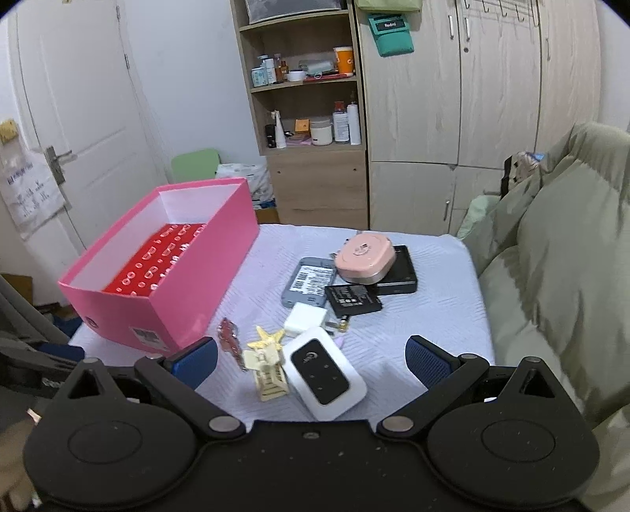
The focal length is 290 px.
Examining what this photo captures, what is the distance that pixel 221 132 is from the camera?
1530mm

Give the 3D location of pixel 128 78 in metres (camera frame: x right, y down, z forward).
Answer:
(-1.099, -1.177, 1.221)

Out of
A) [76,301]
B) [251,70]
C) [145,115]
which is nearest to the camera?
[76,301]

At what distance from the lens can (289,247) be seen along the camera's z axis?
1.579 ft

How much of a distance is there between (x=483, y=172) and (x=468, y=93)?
1.154ft

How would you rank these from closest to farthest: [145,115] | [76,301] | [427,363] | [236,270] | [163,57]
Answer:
[427,363]
[76,301]
[236,270]
[163,57]
[145,115]

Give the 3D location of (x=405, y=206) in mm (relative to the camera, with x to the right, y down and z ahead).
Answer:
(433, -299, 1249)

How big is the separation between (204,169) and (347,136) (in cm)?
96.6

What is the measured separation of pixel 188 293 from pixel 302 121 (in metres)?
1.205

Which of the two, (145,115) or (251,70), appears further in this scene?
(145,115)

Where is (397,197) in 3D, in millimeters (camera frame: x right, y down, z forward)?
(390, -336, 1229)

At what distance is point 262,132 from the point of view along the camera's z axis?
4.092ft

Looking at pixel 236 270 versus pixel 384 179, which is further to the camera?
pixel 384 179

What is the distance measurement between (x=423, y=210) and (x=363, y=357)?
110.3cm

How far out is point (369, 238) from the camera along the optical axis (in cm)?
40.1

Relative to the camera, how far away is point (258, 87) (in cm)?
106.9

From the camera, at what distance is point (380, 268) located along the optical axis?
0.364m

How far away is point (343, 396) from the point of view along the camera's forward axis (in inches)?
10.08

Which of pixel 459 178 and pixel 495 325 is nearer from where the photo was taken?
pixel 495 325

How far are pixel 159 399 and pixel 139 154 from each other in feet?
6.204

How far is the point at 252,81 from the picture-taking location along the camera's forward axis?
1.065 metres

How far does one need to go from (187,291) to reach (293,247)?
209mm

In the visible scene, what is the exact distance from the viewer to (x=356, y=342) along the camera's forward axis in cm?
32.7
